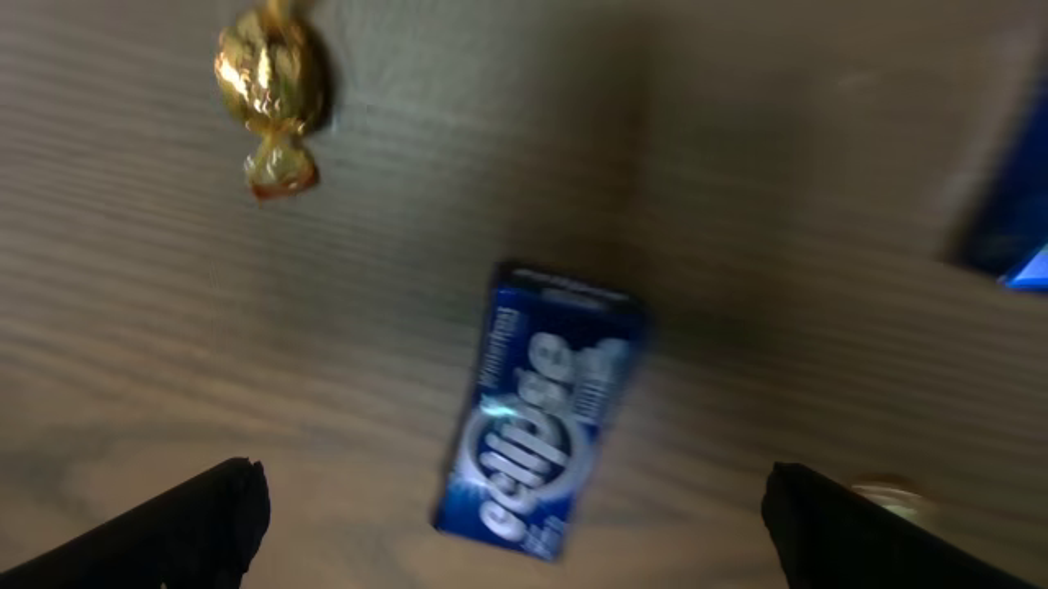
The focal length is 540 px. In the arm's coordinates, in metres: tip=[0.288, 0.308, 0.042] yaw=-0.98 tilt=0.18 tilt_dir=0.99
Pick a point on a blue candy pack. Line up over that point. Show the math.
Blue candy pack: pixel (541, 408)
Where the gripper would land: (536, 366)
Error right in the picture ~ 0.002 m
Error up in the picture ~ -0.012 m
Picture right, in the arm's axes = (cos(yaw), sin(yaw)) = (cos(-0.98), sin(-0.98)) = (0.557, -0.830)
Picture up, in the arm's axes = (-sin(yaw), cos(yaw)) = (0.830, 0.557)
Move = error right * picture right + error up * picture up = 0.002 * (0.557, -0.830) + (-0.012) * (0.830, 0.557) = (-0.009, -0.008) m
Goal = tip + move = (0.288, 0.308) + (-0.009, -0.008) = (0.279, 0.300) m
Length of the move = sqrt((-0.009)**2 + (-0.008)**2) = 0.012 m
Already lined up (within 0.02 m)? 0.012 < 0.02, so yes
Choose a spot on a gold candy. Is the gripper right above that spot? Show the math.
Gold candy: pixel (269, 82)
Where the gripper would land: (536, 366)
Error right in the picture ~ -0.061 m
Error up in the picture ~ 0.067 m
Picture right, in the arm's axes = (cos(yaw), sin(yaw)) = (cos(-0.98), sin(-0.98)) = (0.557, -0.830)
Picture up, in the arm's axes = (-sin(yaw), cos(yaw)) = (0.830, 0.557)
Move = error right * picture right + error up * picture up = -0.061 * (0.557, -0.830) + 0.067 * (0.830, 0.557) = (0.022, 0.088) m
Goal = tip + move = (0.288, 0.308) + (0.022, 0.088) = (0.310, 0.396) m
Length of the move = sqrt(0.022**2 + 0.088**2) = 0.091 m
Lined up (within 0.02 m)? 0.091 >= 0.02, so no
